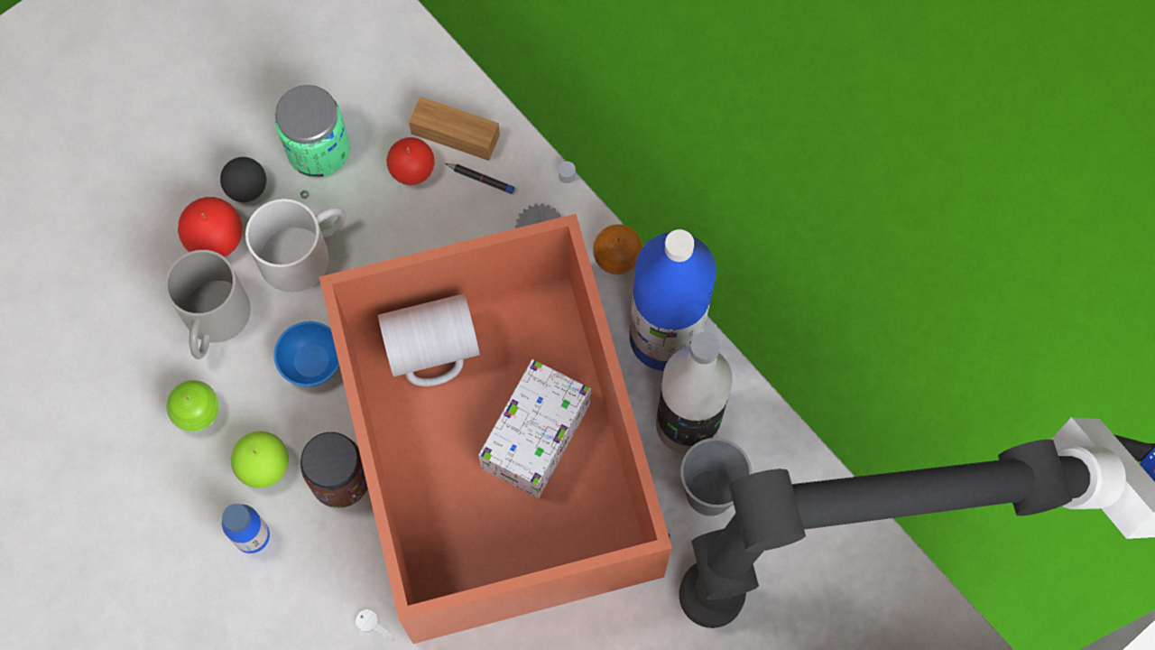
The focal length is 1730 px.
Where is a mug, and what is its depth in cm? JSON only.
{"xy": [207, 292], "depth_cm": 211.9}
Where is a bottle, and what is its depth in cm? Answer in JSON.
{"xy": [693, 394], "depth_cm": 186.1}
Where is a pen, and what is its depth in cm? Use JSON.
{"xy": [482, 178], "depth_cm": 216.2}
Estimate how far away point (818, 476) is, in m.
2.050
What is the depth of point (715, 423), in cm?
196.2
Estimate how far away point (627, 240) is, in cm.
208.7
